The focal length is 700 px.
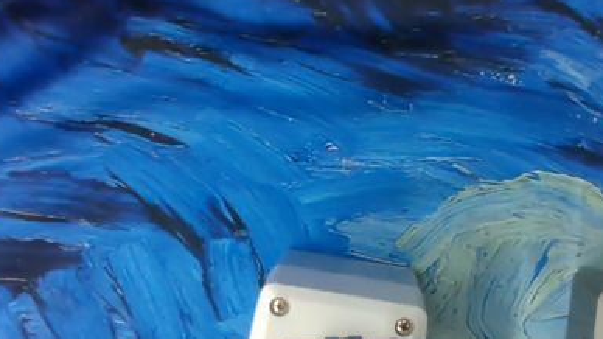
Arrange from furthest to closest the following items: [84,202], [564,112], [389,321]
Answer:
[84,202], [564,112], [389,321]

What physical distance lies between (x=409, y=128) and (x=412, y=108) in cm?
1.0

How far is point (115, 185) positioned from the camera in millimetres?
371

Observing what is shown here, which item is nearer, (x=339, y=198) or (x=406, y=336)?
(x=406, y=336)

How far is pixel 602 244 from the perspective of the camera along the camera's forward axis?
0.349 m

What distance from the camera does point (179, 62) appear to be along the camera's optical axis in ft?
1.184

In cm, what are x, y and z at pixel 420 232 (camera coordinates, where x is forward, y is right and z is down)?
(35.8, 6.1, 3.2)

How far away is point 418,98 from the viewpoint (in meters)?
0.351

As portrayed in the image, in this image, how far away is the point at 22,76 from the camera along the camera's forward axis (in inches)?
14.58

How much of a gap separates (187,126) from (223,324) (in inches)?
4.10

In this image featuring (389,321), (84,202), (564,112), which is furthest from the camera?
(84,202)

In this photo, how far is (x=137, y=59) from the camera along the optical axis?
0.363 meters

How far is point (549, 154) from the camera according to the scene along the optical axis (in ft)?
1.139

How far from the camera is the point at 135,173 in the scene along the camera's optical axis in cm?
37.0

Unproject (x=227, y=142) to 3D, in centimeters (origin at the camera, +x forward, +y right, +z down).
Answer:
(36.3, -3.8, -1.4)

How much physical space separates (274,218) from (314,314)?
0.082 metres

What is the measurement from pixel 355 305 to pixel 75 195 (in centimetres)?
16.7

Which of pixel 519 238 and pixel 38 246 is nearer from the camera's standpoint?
pixel 519 238

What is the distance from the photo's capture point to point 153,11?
36.0 centimetres

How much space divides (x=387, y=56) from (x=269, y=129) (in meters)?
0.071

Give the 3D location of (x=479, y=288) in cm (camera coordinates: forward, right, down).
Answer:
(35.8, 9.2, 6.1)

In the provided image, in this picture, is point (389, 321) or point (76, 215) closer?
point (389, 321)

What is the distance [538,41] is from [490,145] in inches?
2.25
